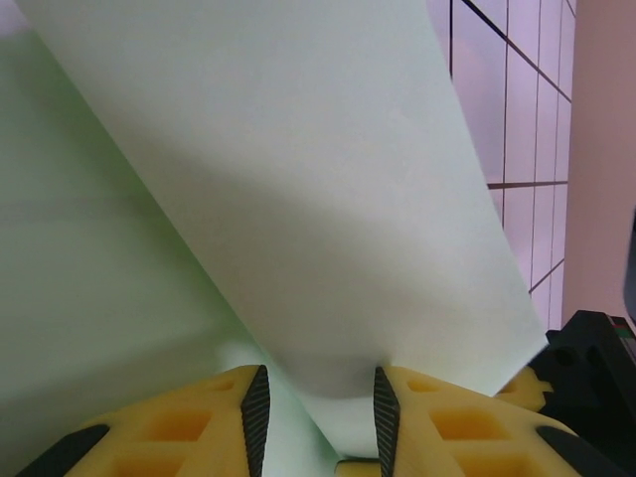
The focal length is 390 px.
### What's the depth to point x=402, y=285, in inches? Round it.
4

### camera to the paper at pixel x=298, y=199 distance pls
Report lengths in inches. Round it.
3

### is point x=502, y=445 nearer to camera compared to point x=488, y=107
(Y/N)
Y

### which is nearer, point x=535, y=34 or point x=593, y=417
point x=593, y=417

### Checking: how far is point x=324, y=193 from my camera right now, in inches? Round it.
3

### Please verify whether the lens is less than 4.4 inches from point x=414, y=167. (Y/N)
Y

